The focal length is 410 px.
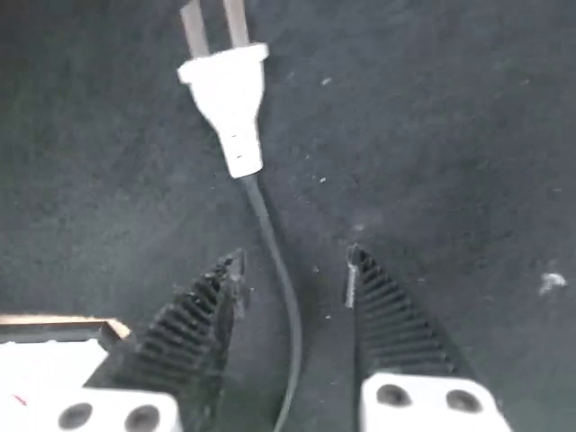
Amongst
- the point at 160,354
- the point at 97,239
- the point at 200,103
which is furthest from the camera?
the point at 97,239

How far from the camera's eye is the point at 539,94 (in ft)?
0.48

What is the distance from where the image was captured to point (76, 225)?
0.15 metres

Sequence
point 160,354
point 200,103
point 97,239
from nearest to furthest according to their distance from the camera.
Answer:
point 160,354, point 200,103, point 97,239

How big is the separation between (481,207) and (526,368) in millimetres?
89

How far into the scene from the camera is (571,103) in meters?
0.15

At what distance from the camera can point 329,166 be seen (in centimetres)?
14.9

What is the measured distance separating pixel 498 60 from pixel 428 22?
0.095 ft

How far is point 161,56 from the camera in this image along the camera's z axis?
5.18 inches

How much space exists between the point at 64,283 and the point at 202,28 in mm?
105

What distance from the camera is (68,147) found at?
0.453ft

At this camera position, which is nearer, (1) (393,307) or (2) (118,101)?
(1) (393,307)

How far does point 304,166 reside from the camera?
148 millimetres

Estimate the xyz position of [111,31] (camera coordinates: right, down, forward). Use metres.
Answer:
(-0.053, -0.056, 0.128)

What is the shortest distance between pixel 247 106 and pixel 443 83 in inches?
2.71

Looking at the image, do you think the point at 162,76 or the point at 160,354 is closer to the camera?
the point at 160,354

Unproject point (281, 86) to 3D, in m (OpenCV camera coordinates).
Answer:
(-0.001, -0.042, 0.138)

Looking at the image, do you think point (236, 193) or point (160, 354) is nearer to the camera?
point (160, 354)

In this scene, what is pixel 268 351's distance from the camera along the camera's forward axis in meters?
0.17

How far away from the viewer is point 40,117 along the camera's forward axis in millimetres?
134

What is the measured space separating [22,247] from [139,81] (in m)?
0.07

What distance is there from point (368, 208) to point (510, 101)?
6.3 cm

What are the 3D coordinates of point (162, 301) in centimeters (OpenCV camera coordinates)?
(-4.7, 3.6, 16.0)
